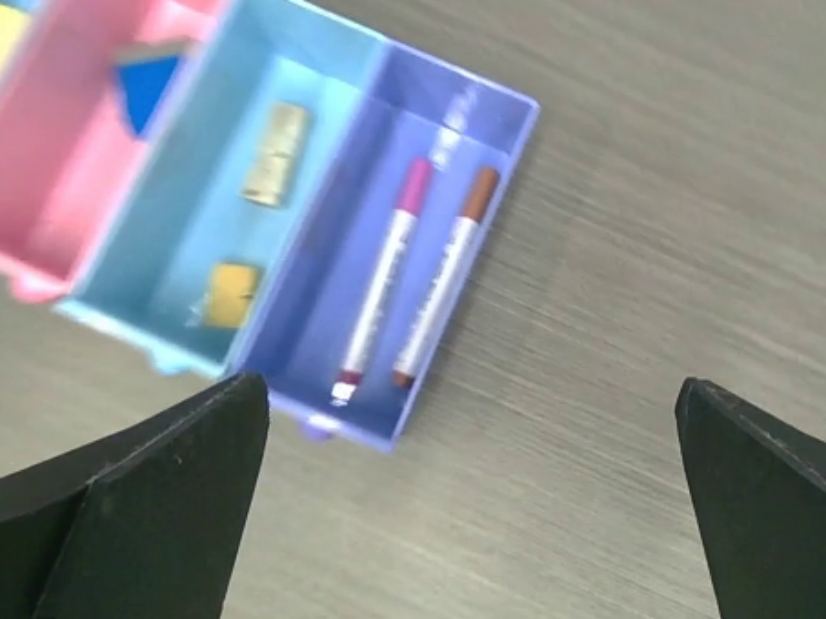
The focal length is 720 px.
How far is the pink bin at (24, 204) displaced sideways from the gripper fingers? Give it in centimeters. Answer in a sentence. I'd say 22.8 cm left.
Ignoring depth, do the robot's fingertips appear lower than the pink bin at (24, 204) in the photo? Yes.
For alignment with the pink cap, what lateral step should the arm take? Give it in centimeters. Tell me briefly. Should be 3.3 cm left.
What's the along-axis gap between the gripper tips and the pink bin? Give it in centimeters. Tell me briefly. About 18.3 cm.
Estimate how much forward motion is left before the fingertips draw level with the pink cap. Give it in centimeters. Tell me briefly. 20.8 cm forward.
